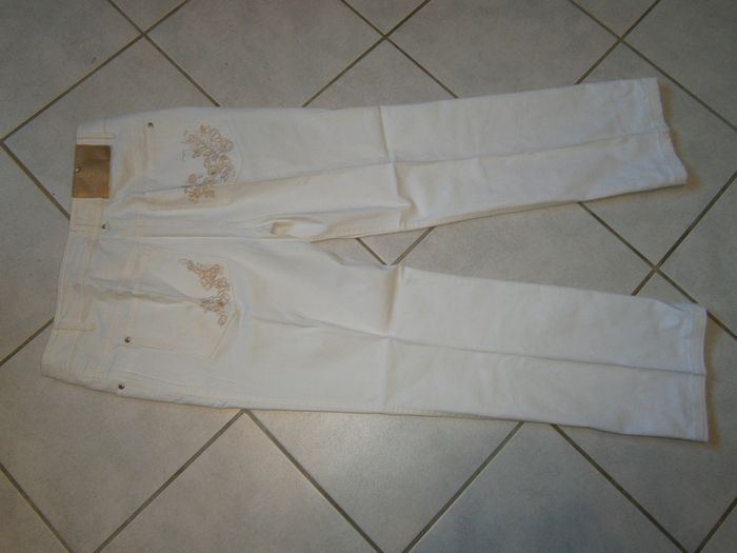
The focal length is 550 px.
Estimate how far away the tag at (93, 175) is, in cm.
90.8
